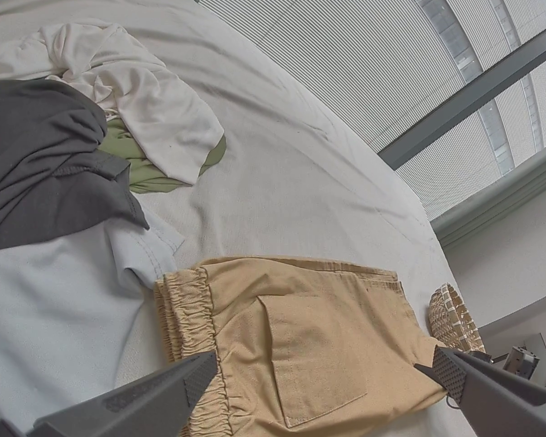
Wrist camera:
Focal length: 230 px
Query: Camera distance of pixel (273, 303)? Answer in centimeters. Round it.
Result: 22 cm
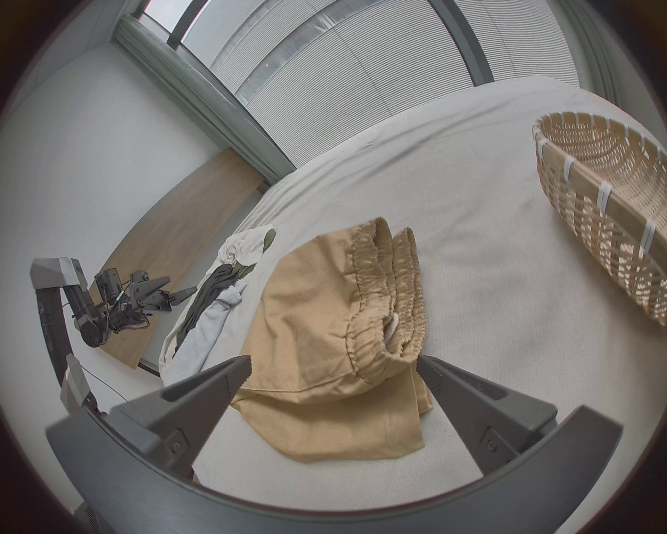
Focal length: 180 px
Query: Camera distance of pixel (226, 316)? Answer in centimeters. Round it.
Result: 40 cm
